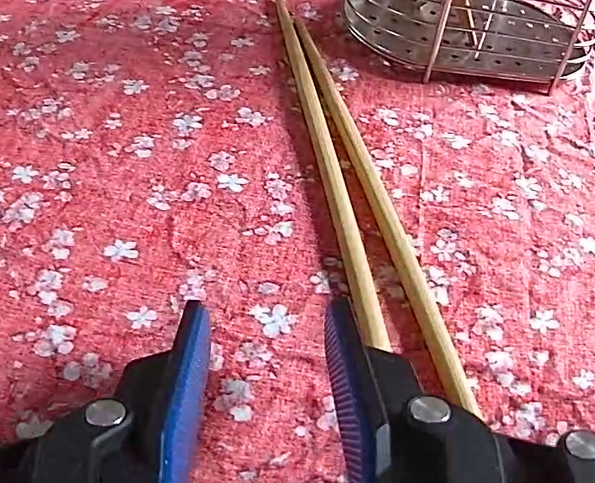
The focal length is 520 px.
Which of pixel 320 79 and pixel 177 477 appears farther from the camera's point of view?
pixel 320 79

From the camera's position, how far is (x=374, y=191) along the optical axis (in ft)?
0.58

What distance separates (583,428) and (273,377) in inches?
3.82

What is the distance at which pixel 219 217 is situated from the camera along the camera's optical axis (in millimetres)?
171

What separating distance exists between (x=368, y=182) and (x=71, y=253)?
4.08 inches

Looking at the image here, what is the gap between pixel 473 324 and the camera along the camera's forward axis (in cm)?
15.6

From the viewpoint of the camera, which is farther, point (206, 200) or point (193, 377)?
point (206, 200)

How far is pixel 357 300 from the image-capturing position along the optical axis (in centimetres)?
15.3

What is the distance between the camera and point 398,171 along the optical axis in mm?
193

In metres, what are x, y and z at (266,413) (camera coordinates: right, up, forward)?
(-0.008, -0.046, 0.133)

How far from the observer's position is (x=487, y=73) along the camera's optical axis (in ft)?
0.76

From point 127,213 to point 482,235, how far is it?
123 mm

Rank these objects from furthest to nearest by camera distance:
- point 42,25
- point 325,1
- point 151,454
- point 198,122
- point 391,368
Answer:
point 325,1 > point 42,25 > point 198,122 > point 391,368 > point 151,454

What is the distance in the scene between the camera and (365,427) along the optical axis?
0.08 metres

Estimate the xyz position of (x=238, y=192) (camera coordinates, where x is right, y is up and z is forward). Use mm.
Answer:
(-20, 17, 178)

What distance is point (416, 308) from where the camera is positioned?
0.501 feet

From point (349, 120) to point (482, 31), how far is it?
4.49 inches

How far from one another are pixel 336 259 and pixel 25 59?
17.7 centimetres

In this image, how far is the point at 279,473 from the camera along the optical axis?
0.403ft

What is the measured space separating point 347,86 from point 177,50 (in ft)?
0.27

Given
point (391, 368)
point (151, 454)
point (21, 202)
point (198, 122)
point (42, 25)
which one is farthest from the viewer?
point (42, 25)

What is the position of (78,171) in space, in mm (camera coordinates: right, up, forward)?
(-80, 25, 176)

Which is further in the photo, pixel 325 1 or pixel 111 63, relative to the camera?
pixel 325 1
